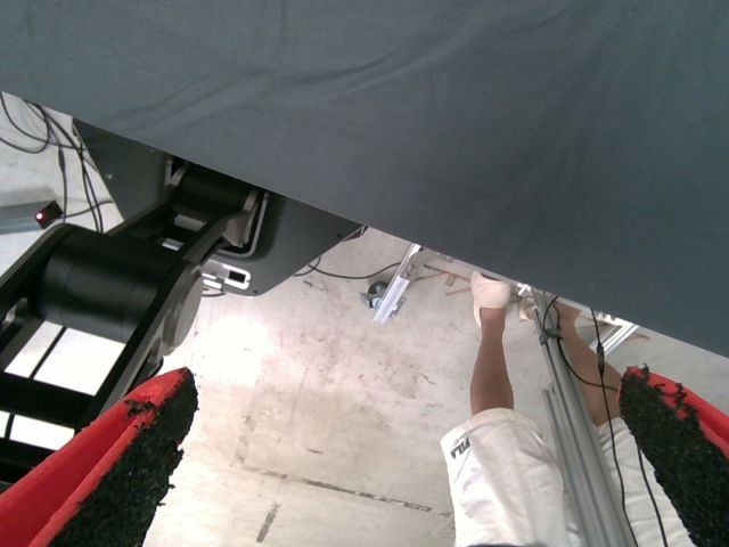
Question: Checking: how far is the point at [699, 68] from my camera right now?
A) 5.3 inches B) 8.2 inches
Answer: B

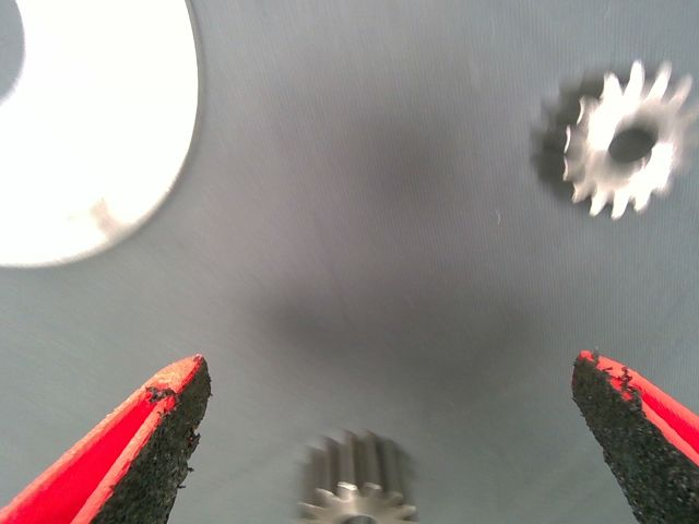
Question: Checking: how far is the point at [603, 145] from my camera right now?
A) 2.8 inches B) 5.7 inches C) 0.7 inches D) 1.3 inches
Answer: B

